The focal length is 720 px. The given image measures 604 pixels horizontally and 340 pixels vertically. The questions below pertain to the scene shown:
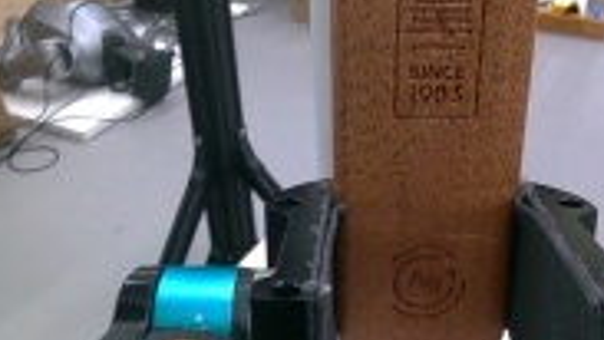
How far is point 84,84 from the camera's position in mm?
2509

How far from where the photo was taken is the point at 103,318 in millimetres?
1568

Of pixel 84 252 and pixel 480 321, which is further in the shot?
pixel 84 252

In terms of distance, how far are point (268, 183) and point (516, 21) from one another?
1473mm

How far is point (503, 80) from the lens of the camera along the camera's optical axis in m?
0.093

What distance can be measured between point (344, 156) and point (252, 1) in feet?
10.912

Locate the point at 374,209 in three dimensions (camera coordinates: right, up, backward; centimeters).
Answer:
(1.0, -0.5, -9.6)

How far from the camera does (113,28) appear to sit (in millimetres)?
2475

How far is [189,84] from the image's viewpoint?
4.746 ft

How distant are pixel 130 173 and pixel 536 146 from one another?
1180 mm

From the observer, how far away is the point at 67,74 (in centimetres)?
245.7

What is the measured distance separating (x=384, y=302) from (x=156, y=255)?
1711 millimetres

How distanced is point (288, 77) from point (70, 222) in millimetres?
999

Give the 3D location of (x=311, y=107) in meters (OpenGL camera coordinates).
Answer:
(0.039, 0.205, -2.394)

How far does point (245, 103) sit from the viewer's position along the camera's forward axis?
2.426 meters

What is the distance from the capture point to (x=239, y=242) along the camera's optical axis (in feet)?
5.322

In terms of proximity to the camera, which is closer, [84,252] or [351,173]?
[351,173]

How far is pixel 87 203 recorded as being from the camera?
1.972 meters

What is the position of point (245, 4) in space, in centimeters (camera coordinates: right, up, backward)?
(-24.1, 73.3, -327.1)

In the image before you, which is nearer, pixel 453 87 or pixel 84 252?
pixel 453 87

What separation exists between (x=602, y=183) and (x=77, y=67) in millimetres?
1689
